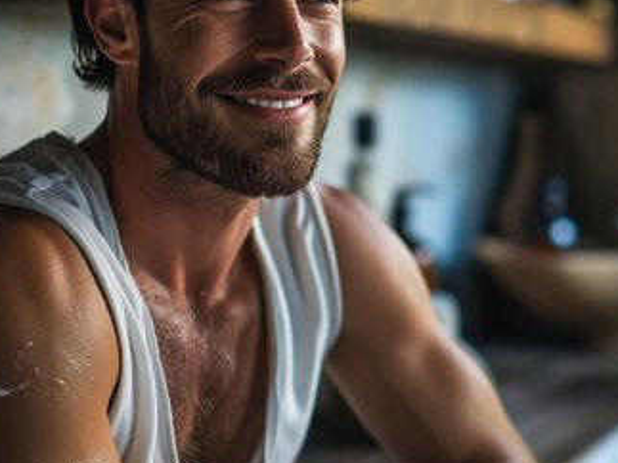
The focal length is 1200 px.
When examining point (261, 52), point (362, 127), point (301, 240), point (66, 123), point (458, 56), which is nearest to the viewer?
point (261, 52)

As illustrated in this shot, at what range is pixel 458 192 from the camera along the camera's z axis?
6.83 ft

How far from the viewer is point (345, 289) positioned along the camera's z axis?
1047 millimetres

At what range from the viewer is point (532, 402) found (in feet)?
5.49

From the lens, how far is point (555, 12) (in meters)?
1.84

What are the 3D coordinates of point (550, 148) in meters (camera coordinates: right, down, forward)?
(0.46, -0.16, 2.24)

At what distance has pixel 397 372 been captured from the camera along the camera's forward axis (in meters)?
1.07

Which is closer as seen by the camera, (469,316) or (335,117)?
(335,117)

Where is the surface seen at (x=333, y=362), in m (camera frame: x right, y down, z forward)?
(0.02, 0.12, 1.10)

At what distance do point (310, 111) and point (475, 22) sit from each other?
816 millimetres

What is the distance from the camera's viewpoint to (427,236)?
187 centimetres

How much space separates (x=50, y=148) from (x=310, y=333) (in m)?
0.27

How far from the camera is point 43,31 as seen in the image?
1.21 meters

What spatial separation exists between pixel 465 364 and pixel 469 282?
1.07 m

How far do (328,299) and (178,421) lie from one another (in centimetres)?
17

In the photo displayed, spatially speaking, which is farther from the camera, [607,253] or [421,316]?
[607,253]

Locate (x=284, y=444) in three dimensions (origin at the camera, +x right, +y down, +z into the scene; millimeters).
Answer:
(-20, 176, 1000)

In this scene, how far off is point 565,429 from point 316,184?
0.62 m

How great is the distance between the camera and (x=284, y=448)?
1007mm

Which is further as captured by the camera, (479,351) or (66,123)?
(479,351)

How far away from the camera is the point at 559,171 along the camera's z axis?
7.30 ft

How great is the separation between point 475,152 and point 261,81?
1.36 meters

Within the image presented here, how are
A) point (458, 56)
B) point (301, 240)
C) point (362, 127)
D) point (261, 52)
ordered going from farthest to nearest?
point (458, 56) > point (362, 127) > point (301, 240) > point (261, 52)
